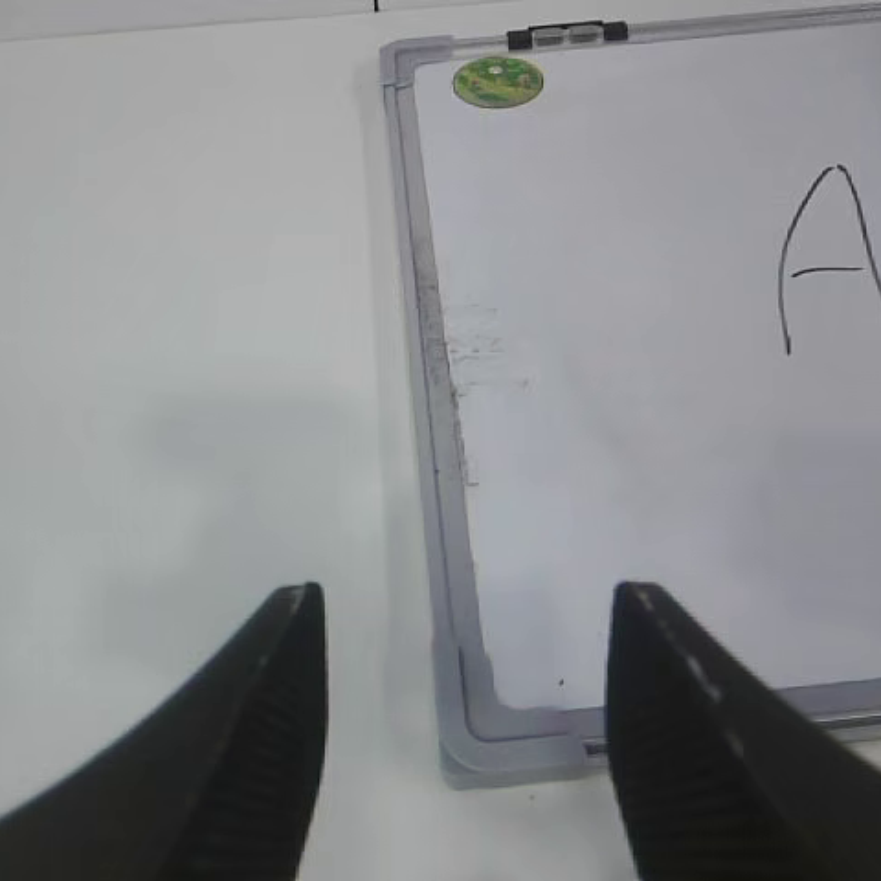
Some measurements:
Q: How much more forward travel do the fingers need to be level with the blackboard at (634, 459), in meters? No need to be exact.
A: 0.24 m
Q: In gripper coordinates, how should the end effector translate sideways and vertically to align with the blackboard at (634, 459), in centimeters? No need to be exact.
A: Right by 7 cm; down by 8 cm
